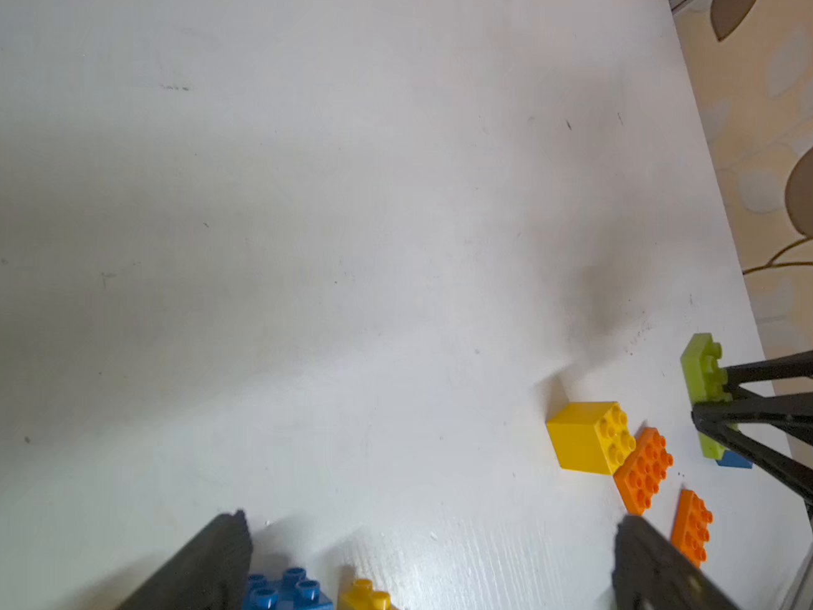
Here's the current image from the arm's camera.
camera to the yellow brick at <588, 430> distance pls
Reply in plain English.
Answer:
That's 26.3 cm.
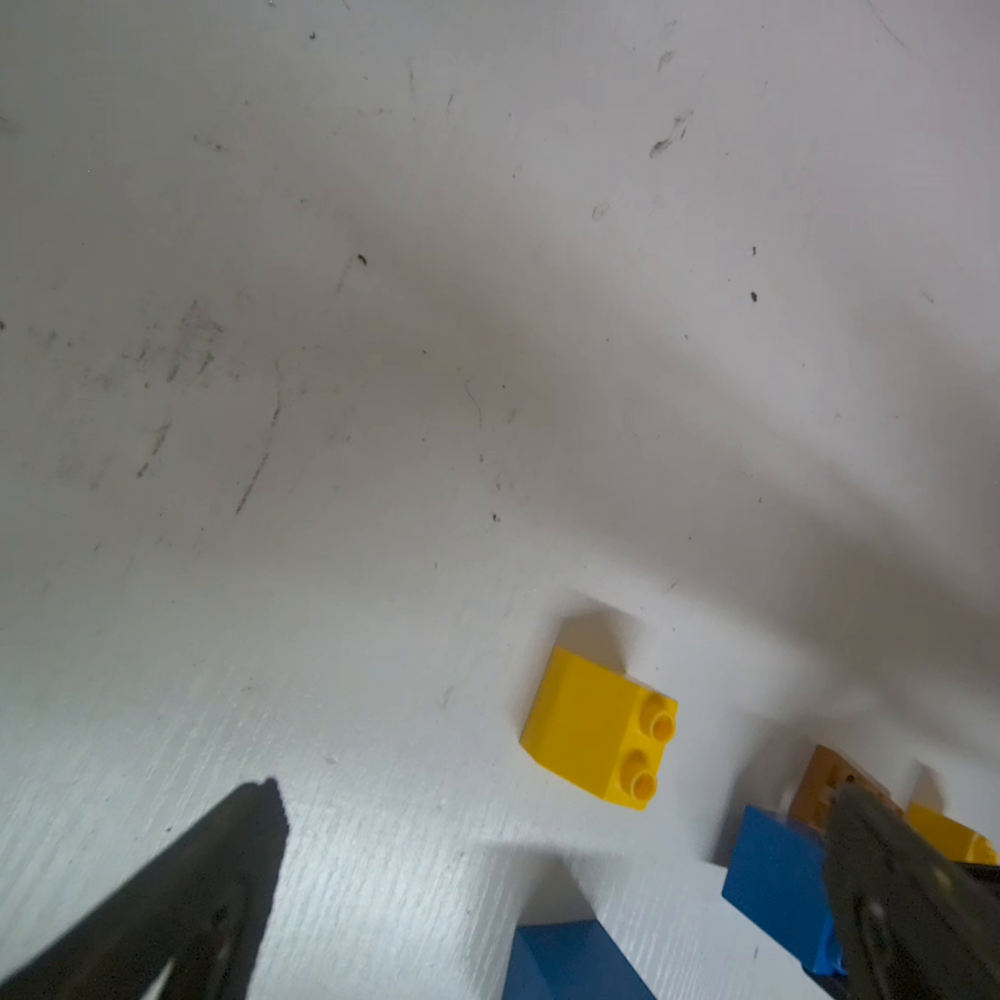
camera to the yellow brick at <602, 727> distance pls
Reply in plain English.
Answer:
That's 16.2 cm.
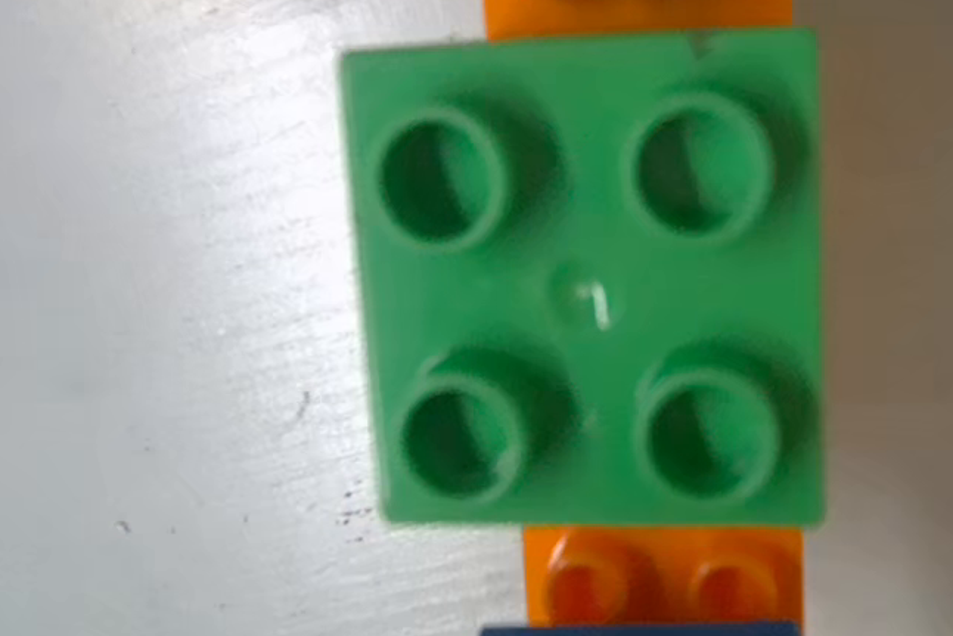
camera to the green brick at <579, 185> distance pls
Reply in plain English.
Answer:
That's 8.0 cm.
